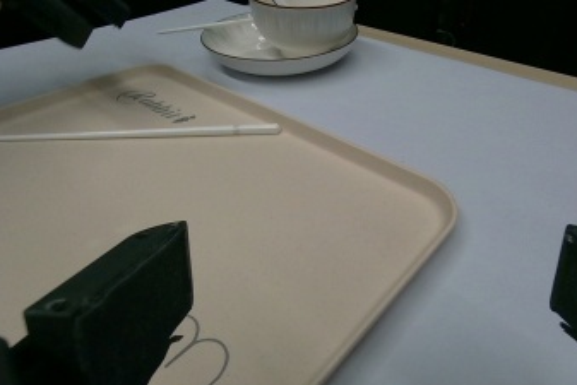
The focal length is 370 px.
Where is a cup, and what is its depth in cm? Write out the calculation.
Location: (305, 26)
Edges: (257, 28), (350, 28)
Apparent span = 350 − 257 = 93 px
True span ≈ 9.8 cm
Depth = focal length × true span / apparent span = 370 × 9.8 / 93 = 39.0 cm
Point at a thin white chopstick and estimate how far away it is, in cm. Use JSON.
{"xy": [247, 129], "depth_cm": 31.2}
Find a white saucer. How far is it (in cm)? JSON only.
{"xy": [237, 43], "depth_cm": 43.7}
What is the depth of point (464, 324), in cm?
18.4
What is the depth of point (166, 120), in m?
0.333
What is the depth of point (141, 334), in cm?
7.1
